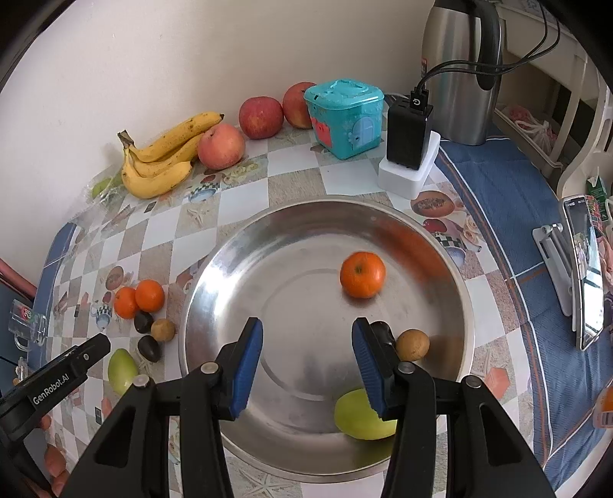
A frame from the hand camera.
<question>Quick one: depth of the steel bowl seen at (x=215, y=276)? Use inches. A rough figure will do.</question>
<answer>8</answer>
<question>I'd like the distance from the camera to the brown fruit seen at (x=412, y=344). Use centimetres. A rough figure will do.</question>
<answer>15</answer>
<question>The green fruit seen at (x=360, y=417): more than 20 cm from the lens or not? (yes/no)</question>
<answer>no</answer>
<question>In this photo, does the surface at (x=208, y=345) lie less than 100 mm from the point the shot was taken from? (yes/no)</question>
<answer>no</answer>
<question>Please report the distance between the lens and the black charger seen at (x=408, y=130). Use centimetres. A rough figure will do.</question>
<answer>17</answer>
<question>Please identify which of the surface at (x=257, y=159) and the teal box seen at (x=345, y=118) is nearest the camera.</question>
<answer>teal box seen at (x=345, y=118)</answer>
